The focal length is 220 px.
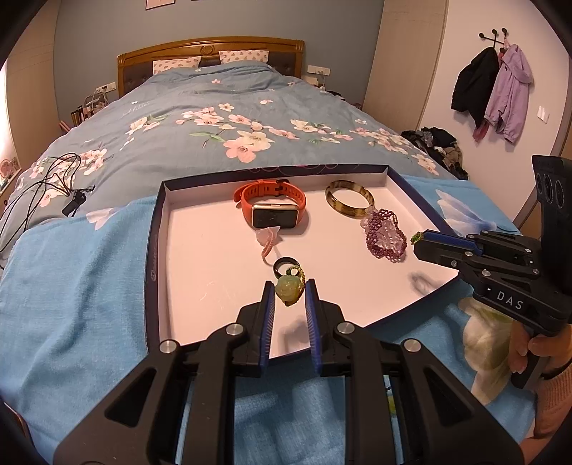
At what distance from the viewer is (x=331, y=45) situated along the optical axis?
5.429 ft

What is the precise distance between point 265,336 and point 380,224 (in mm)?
174

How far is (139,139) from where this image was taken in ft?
1.43

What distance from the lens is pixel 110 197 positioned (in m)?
0.30

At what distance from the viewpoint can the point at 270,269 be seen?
0.18 m

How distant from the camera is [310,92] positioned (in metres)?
1.21

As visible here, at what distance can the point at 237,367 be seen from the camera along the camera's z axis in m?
0.07

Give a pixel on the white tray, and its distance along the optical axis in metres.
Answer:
[154,250], 0.149 metres

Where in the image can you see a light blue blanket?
[72,286]

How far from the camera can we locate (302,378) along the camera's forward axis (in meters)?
0.12

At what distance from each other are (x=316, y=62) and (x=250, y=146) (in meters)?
2.09

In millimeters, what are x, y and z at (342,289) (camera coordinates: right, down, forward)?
(45, 49, 175)

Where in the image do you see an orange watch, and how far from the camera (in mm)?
(272, 206), 198 mm

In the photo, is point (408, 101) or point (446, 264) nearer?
point (446, 264)

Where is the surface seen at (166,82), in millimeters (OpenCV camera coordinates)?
(-915, -1111, 1176)

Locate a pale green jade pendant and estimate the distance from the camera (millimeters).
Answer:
(286, 290), 124 millimeters

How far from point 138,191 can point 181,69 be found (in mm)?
1675

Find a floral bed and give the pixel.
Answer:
[232, 118]

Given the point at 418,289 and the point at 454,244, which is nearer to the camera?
the point at 454,244

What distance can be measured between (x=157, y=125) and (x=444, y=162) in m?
1.64

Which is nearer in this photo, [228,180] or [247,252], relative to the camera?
[247,252]

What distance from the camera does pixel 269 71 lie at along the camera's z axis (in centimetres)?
145.1
